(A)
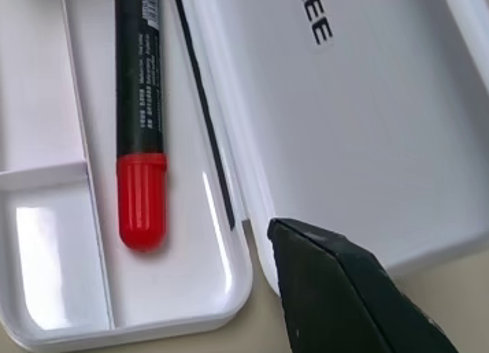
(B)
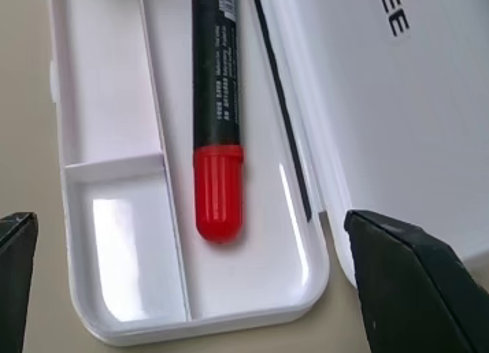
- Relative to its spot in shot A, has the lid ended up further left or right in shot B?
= right
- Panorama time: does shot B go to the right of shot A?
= no
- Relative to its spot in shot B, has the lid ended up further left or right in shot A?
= left
